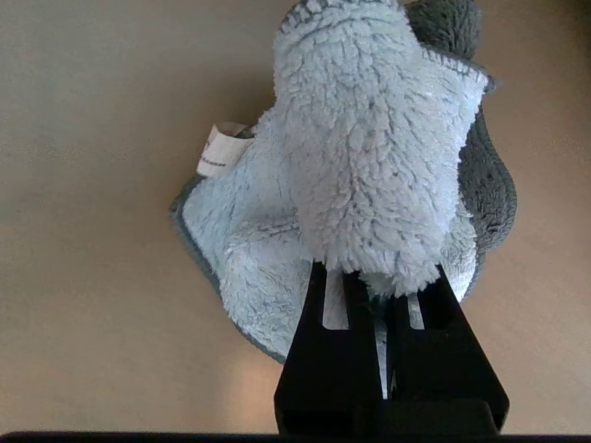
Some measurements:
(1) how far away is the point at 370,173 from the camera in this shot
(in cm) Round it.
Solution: 10 centimeters
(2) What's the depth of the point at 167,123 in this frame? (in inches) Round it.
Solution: 6 inches
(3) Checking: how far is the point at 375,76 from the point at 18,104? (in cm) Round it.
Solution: 12 centimeters
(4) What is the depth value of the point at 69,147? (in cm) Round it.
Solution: 15 centimeters
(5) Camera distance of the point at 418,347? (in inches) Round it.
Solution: 3 inches
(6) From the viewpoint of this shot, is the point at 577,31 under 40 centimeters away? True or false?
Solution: true
